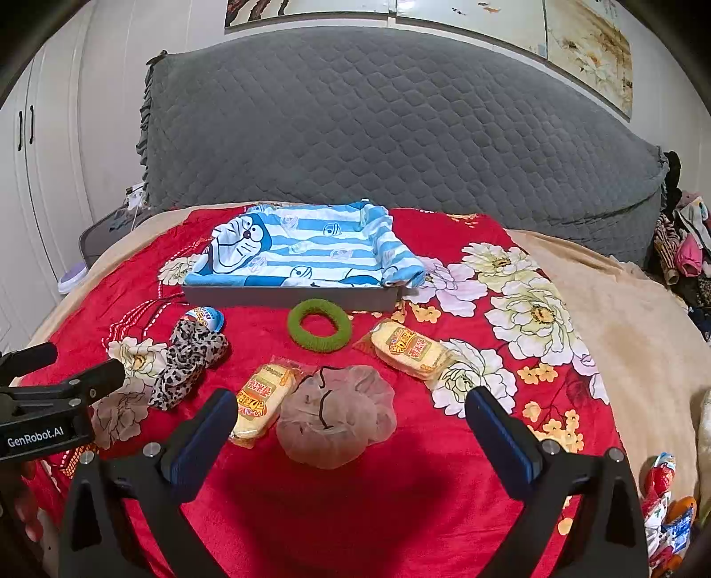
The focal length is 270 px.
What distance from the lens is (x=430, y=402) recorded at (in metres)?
0.24

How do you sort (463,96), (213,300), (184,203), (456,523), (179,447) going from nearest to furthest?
(179,447), (456,523), (213,300), (463,96), (184,203)

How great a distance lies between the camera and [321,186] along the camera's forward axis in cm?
69.5

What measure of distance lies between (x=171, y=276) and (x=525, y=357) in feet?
1.76

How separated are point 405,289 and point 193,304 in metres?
0.30

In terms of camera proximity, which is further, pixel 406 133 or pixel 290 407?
pixel 406 133

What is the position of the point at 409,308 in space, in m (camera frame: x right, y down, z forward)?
(0.068, -0.002, 0.328)

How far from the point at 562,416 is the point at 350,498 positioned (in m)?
0.22

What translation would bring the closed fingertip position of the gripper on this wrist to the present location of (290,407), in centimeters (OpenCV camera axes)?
(-5.1, 4.0, 7.4)

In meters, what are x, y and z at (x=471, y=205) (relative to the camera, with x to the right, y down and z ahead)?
(0.340, -0.303, 0.694)

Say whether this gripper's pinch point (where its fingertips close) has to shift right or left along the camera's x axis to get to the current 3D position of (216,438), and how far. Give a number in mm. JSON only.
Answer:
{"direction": "left", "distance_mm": 51}

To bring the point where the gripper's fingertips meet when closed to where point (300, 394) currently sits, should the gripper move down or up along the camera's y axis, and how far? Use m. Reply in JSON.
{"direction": "down", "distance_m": 0.029}

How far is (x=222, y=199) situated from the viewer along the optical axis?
711mm

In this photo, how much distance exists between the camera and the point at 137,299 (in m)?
0.34

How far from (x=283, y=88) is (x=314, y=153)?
0.743 ft

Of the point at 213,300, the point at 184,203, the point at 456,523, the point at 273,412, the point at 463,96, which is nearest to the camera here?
the point at 456,523

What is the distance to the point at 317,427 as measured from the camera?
19.1cm

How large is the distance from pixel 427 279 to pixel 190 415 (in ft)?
1.17

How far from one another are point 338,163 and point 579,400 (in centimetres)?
73.0

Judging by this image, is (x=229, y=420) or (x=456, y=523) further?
(x=456, y=523)

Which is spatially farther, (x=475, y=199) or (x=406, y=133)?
(x=475, y=199)

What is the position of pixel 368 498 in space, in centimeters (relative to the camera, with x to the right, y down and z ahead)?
(1.1, 14.2, 17.1)

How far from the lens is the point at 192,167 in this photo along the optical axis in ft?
2.14

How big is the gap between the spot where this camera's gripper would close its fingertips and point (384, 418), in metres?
0.09

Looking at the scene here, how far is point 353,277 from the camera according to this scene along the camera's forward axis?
0.40 metres

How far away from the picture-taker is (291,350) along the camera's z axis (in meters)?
0.29

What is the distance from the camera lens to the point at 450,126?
584 millimetres
